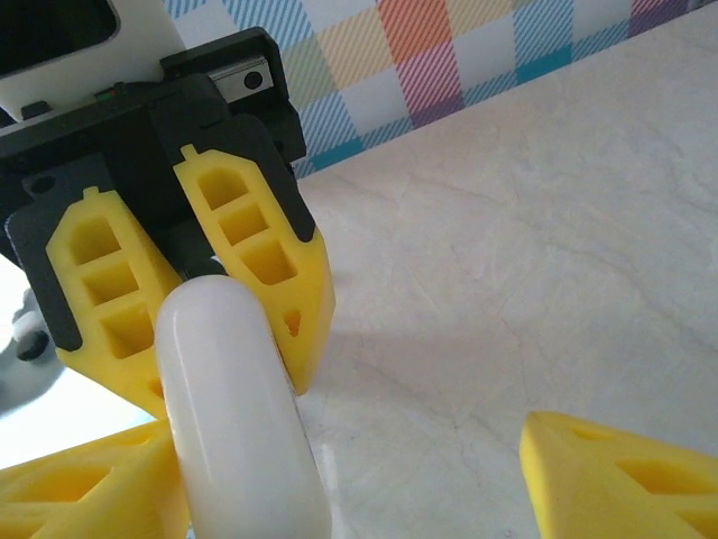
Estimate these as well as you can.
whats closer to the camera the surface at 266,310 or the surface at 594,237 The surface at 266,310
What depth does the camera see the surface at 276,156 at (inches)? 4 inches
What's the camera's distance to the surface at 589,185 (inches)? 19 inches
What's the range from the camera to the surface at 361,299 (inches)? 20 inches
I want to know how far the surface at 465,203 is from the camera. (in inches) 21 inches
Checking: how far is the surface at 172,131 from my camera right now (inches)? 4 inches
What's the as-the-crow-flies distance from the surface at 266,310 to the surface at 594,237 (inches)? 17 inches
